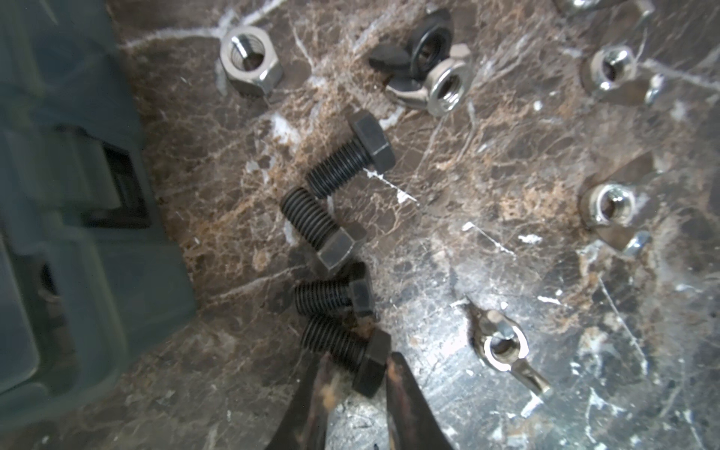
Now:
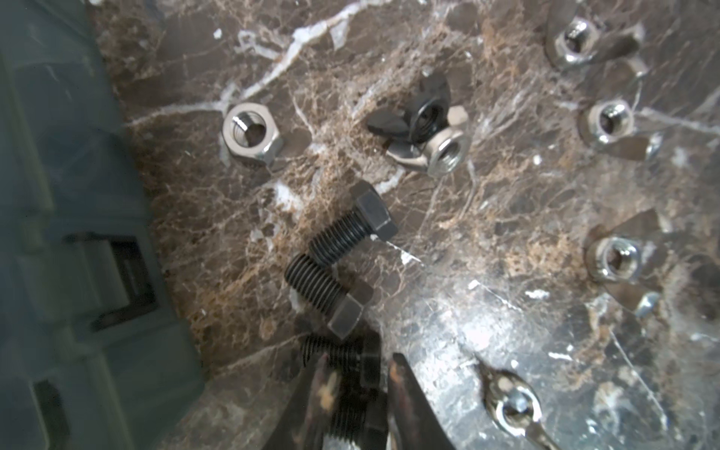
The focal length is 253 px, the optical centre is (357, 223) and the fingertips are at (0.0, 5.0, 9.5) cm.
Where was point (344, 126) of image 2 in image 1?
[344, 60]
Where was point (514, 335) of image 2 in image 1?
[505, 277]
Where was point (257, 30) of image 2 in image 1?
out of view
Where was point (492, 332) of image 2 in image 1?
[483, 274]
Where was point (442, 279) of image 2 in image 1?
[437, 219]
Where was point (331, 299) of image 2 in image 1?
[324, 232]
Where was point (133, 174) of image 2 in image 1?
[126, 97]
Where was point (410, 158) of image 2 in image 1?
[411, 91]
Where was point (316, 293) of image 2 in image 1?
[309, 226]
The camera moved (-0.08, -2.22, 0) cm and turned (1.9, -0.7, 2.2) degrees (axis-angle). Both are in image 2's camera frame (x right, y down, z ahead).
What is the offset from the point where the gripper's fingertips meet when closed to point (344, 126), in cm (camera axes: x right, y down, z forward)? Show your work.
In image 1: (344, 60)
Lens distortion: small, but non-square pixels can throw off triangulation
Depth by eye ~ 11.4 cm
Right of the camera ~ -0.6 cm
Down from the camera ~ -4.1 cm
Offset = (right, down, depth) - fingertips = (-0.6, -4.1, 11.4) - (0.0, 5.0, 9.5) = (-0.6, -9.1, 1.9) cm
Between the fingers? no
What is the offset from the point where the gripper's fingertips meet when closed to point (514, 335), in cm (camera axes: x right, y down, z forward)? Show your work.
In image 1: (505, 277)
Lens distortion: small
Without the rotation = (505, 277) rotated by (-1.9, 0.7, -2.2) degrees = (512, 280)
Parallax in y = 280 - 335 = -55 px
Pixels from centre = 280 - 223 = 57 px
Depth = (focal length * move down - pixels from centre * move ahead) / parallax = (253 * (-2.22) - 57 * 0) / (-55) = (-561.66 - 0) / (-55) = -561.66 / (-55) = 10.2 cm
Right of the camera ~ 6.4 cm
Down from the camera ~ 4.3 cm
Offset = (right, down, depth) - fingertips = (6.4, 4.3, 10.2) - (0.0, 5.0, 9.5) = (6.4, -0.7, 0.7) cm
Between the fingers? no
